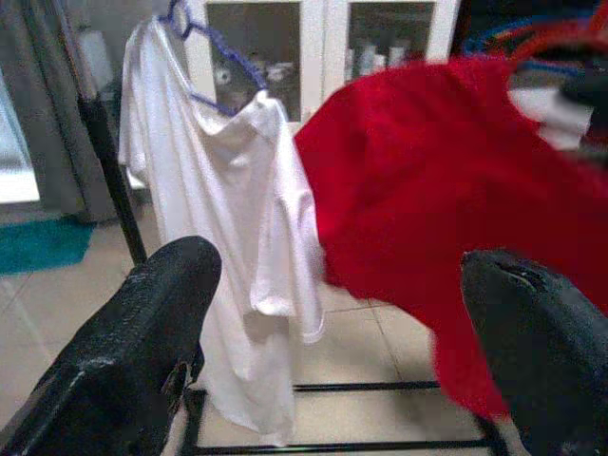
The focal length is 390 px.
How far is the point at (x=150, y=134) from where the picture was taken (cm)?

54.1

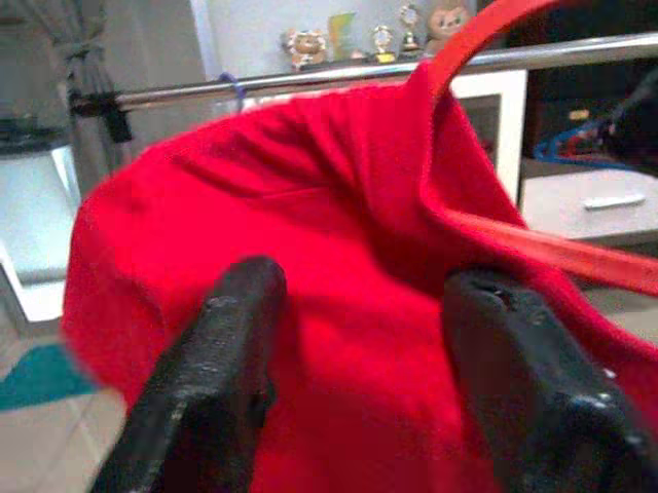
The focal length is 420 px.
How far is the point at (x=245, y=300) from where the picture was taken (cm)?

7.5

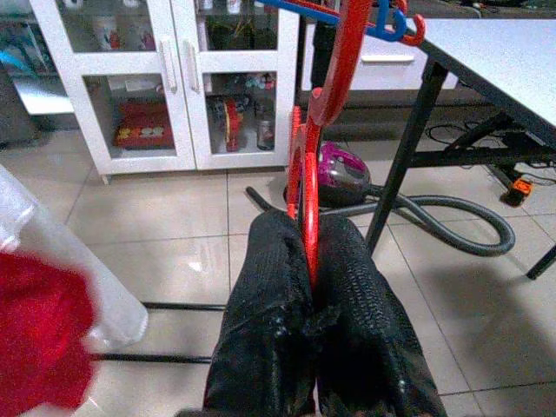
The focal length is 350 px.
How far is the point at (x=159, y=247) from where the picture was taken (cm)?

109.7

